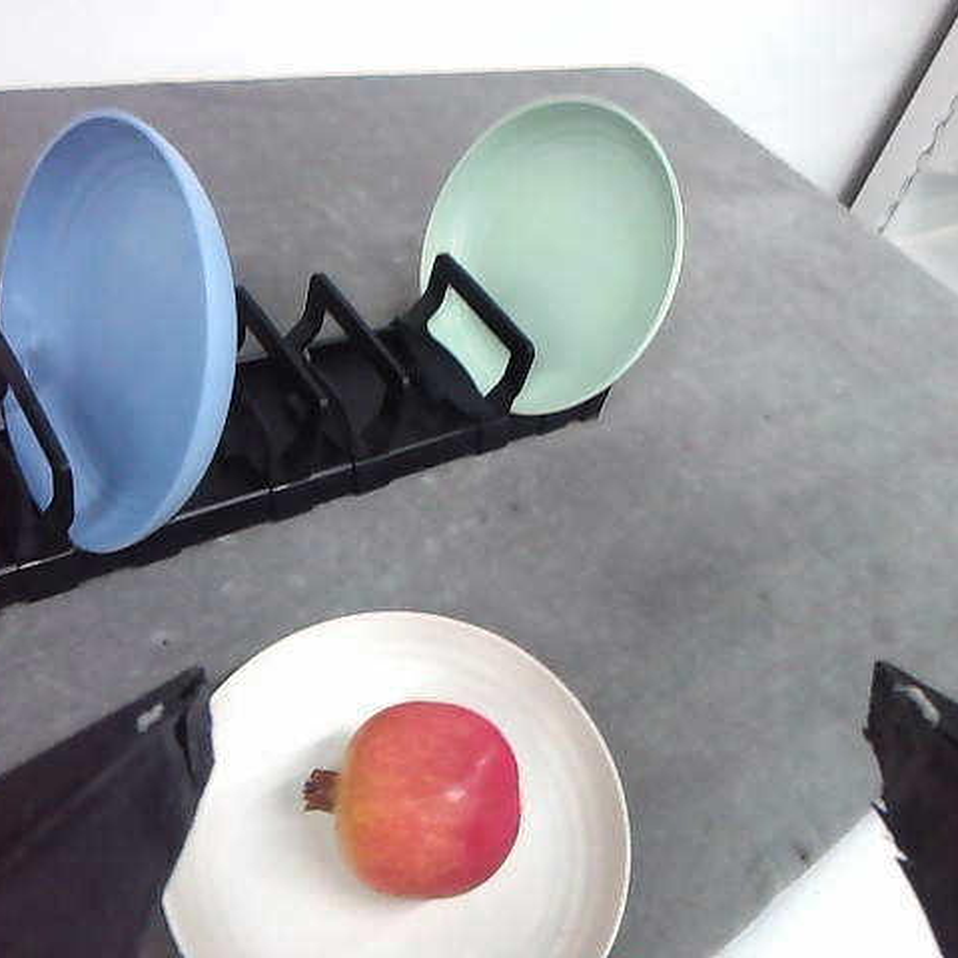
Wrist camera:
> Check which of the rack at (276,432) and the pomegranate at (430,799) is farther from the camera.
The rack.
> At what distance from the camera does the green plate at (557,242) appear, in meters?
0.608 meters.
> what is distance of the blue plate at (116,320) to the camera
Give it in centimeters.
46.4 centimeters.
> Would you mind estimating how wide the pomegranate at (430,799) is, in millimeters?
80 millimeters.
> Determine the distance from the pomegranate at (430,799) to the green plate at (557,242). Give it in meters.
0.381 meters.
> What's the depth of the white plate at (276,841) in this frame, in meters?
0.392 meters.
